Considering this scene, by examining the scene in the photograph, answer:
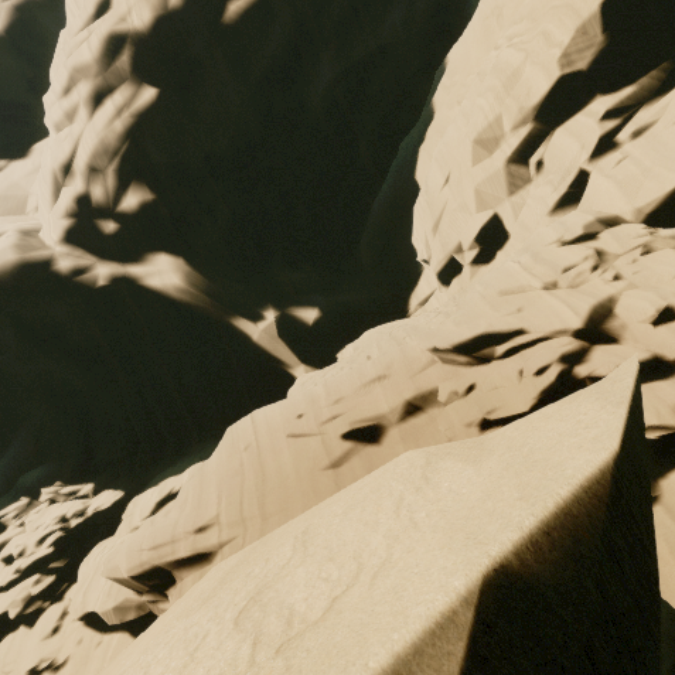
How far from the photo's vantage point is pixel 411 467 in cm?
158

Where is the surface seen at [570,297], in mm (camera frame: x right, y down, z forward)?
(5598, -936, 10791)

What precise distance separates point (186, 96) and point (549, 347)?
72.8 ft

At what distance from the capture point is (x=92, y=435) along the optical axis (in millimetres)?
22893

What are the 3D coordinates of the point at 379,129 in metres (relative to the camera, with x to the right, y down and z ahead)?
(2.60, -12.57, 27.84)

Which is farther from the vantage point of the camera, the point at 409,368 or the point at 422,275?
the point at 422,275

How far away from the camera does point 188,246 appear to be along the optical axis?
2377 centimetres

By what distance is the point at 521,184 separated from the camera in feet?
48.8

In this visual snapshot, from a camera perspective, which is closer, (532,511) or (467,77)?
(532,511)

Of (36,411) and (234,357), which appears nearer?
(234,357)

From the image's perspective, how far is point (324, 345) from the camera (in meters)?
21.1

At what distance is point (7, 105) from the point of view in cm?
3531

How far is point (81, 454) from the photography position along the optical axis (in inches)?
868

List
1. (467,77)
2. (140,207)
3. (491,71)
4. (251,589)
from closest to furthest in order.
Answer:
1. (251,589)
2. (491,71)
3. (467,77)
4. (140,207)

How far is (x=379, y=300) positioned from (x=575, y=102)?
11.1 m

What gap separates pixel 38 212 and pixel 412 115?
2293cm

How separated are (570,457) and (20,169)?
3974cm

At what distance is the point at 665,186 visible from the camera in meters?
11.4

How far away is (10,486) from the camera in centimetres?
2176

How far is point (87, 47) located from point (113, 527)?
23650mm

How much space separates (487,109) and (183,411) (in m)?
18.0

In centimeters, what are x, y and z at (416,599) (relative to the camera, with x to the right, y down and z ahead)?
(16, 53, 90)

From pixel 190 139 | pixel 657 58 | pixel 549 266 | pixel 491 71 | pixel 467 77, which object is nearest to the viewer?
pixel 549 266
